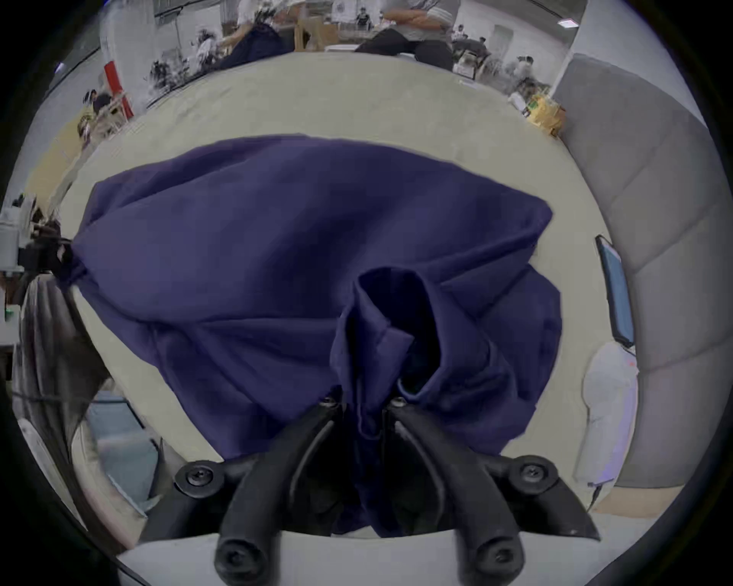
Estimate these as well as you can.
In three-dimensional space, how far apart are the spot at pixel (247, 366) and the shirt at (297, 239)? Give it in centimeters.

About 8.2 cm.

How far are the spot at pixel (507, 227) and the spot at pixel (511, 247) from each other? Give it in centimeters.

About 1.7 cm apart.

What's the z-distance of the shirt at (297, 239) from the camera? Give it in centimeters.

I'd estimate 12.6 cm.

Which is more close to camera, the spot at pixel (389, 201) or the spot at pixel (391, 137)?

The spot at pixel (389, 201) is nearer the lens.

